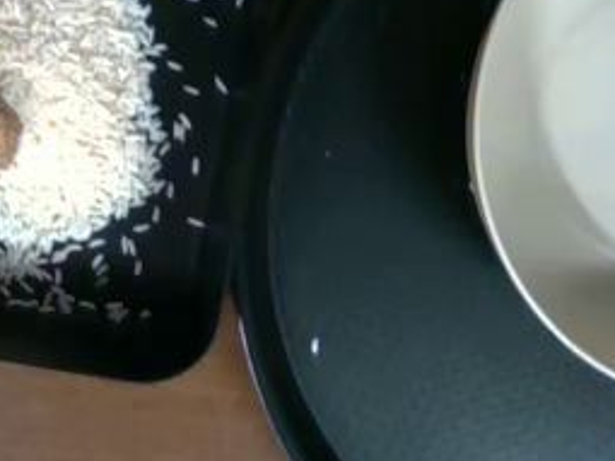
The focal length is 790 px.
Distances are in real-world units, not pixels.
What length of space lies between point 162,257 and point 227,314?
0.115 feet

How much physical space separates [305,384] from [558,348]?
0.109 meters

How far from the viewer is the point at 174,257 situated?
30.8 cm

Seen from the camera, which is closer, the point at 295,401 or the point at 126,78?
the point at 126,78

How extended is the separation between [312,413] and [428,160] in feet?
0.370

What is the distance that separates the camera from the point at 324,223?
1.040 ft

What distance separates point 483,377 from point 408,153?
9.9 cm

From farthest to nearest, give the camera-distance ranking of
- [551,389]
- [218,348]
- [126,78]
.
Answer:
[551,389]
[218,348]
[126,78]

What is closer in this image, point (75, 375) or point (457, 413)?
point (75, 375)

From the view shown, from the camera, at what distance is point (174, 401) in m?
0.318

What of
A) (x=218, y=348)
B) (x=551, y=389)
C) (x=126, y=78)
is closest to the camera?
(x=126, y=78)

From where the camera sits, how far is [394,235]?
0.322 meters

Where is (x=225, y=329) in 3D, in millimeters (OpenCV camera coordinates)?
(-33, 39, 317)

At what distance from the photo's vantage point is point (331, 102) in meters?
0.311

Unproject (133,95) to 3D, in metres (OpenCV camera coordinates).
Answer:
(-0.067, -0.052, 0.296)

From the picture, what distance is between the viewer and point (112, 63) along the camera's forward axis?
0.293 m

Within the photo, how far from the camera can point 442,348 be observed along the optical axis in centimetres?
33.2

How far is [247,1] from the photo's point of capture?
298 millimetres

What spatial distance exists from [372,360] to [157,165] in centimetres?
11.8

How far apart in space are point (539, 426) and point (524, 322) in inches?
1.78

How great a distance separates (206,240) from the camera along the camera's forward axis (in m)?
0.308

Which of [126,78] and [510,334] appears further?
[510,334]

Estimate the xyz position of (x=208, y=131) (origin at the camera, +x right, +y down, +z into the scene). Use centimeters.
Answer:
(-3.9, -3.9, 30.3)
